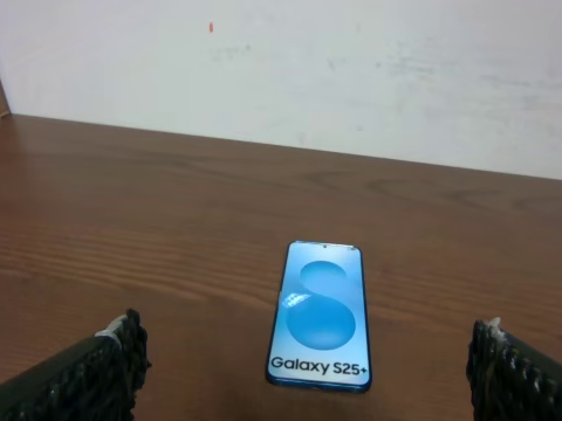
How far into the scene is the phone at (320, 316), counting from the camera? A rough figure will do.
31 cm
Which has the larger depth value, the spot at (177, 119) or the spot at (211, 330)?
the spot at (177, 119)
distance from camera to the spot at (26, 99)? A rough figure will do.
65 cm
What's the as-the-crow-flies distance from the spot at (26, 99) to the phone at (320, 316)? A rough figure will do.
63 cm
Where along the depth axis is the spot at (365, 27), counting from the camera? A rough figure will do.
51 cm
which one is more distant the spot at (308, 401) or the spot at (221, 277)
the spot at (221, 277)
